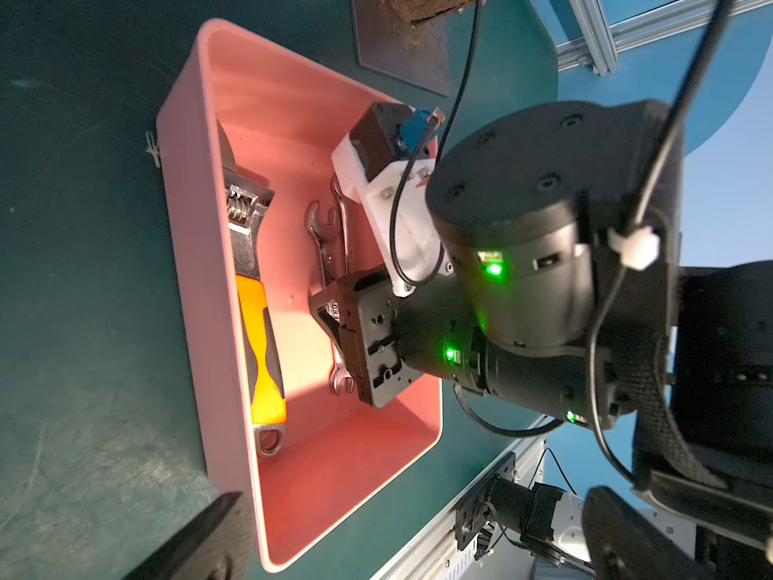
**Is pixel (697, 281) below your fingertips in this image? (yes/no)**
No.

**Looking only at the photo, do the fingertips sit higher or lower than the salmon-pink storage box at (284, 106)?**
Lower.

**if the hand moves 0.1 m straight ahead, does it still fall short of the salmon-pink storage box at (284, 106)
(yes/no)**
Yes.

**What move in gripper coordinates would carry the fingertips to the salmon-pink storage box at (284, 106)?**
Left 78 mm / up 86 mm / forward 156 mm.

